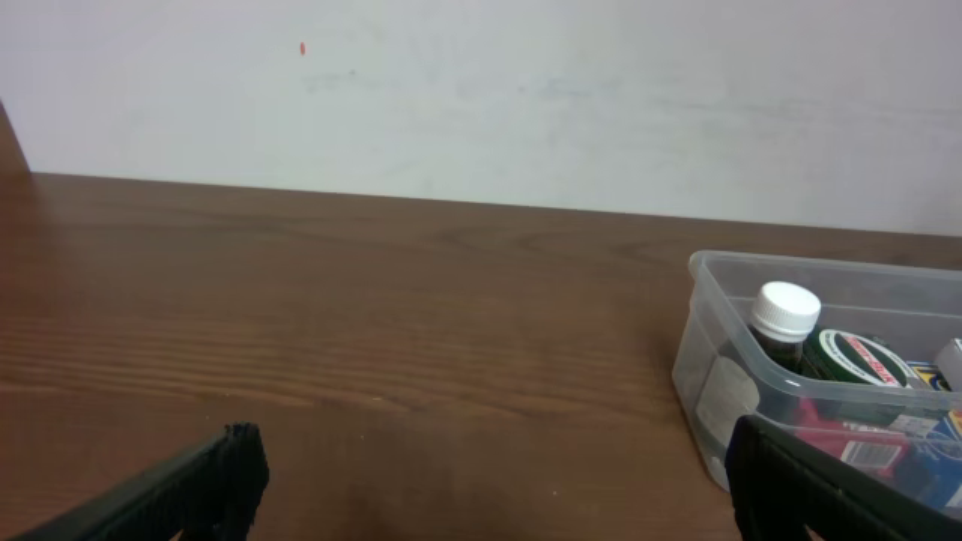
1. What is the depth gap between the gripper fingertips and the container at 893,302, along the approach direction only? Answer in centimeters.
21.8 cm
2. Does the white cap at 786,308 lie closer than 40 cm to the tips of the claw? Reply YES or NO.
YES
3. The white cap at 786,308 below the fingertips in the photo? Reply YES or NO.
NO
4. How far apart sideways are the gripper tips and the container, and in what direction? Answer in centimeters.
28.1 cm to the right
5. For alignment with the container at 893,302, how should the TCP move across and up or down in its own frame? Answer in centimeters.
28.1 cm to the right; 9.3 cm down
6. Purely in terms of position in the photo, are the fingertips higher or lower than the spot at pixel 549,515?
higher
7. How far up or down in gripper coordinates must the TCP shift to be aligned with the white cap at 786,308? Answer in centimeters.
5.5 cm down
